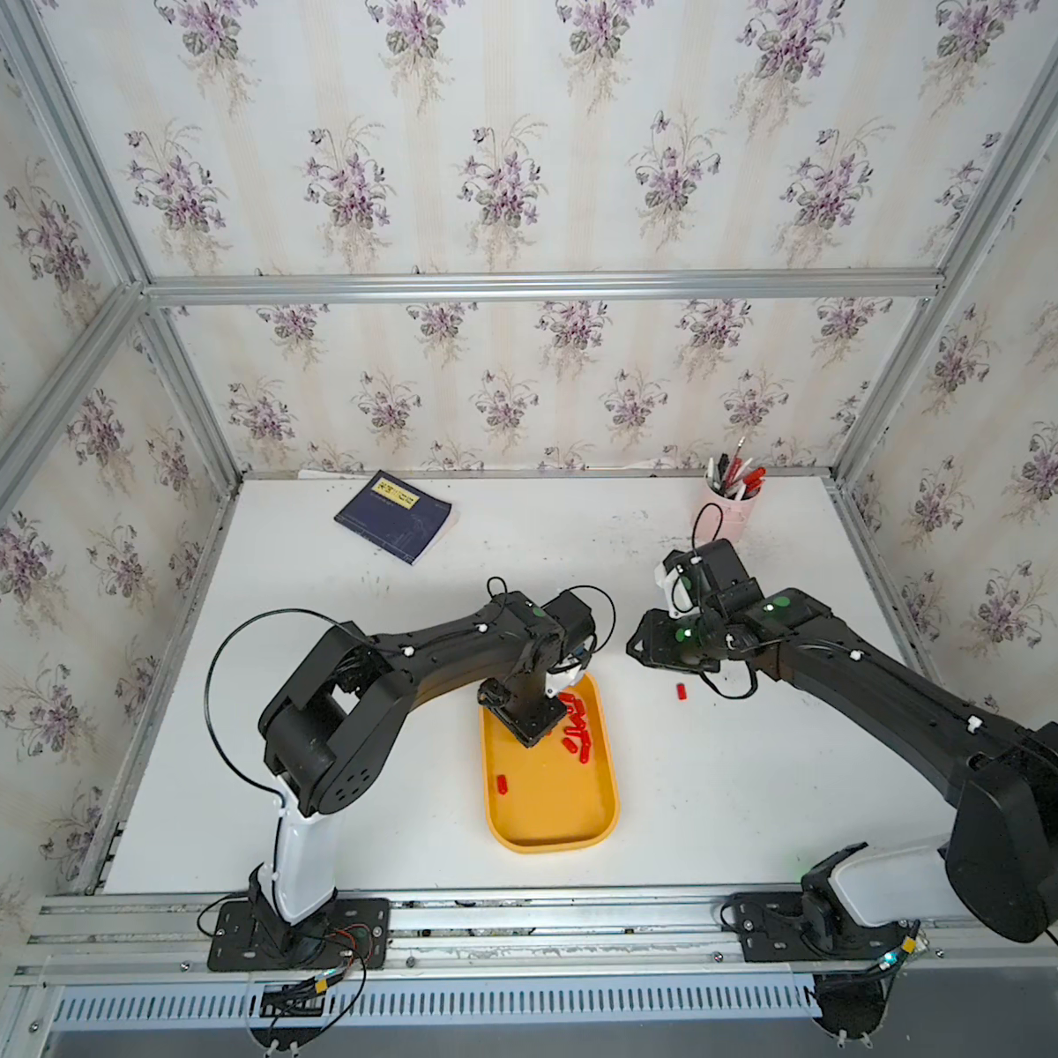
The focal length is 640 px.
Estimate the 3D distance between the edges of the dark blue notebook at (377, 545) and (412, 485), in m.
0.128
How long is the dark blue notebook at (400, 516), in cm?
18.3
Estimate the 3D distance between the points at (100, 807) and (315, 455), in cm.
65.8
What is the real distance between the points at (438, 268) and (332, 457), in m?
0.437
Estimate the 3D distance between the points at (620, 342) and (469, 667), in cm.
69.1
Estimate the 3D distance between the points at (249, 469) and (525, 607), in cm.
80.2
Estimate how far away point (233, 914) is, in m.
0.757
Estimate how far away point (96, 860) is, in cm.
84.0
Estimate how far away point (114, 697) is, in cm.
92.9
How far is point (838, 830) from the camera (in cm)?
85.2
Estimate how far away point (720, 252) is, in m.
0.964
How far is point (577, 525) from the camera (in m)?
1.156
